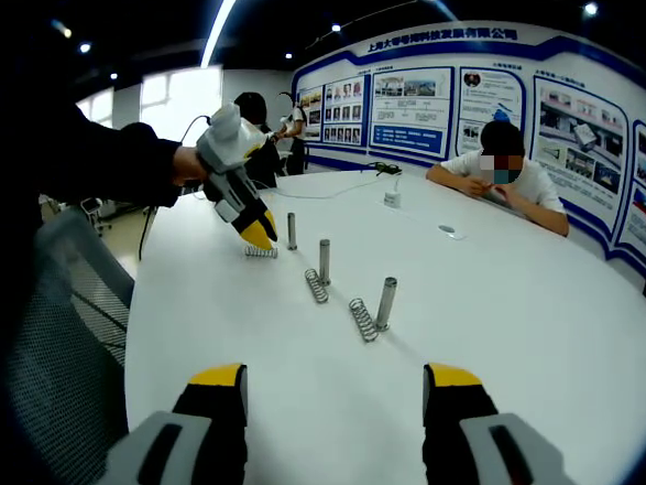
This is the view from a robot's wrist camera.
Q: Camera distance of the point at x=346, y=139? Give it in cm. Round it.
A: Roughly 321 cm.
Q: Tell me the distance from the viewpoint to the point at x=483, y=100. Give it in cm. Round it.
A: Roughly 141 cm.
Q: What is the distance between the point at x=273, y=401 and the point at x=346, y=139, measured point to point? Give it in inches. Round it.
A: Roughly 138 in.
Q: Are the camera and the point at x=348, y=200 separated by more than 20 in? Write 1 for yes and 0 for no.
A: 1
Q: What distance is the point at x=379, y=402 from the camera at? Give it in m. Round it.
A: Roughly 0.14 m.
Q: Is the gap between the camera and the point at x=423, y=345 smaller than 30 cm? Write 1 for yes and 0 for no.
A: 1
